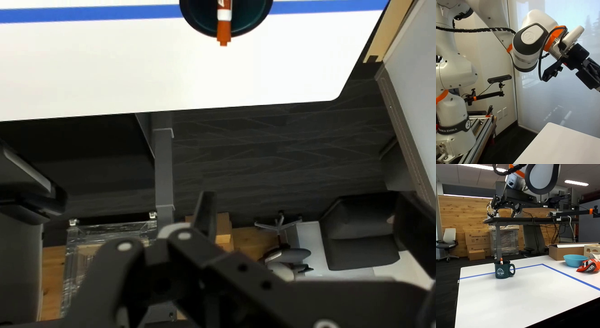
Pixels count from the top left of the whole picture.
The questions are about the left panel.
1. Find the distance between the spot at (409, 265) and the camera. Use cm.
Roughly 428.5 centimetres from the viewpoint.
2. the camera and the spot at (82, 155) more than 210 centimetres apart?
no
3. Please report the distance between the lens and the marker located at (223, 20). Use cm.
Maybe 38.7 centimetres.
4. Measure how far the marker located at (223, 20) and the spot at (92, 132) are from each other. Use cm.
~77.8 centimetres
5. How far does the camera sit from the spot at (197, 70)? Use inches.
The depth is 23.8 inches.
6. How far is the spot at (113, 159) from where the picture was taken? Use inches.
Looks like 48.1 inches.
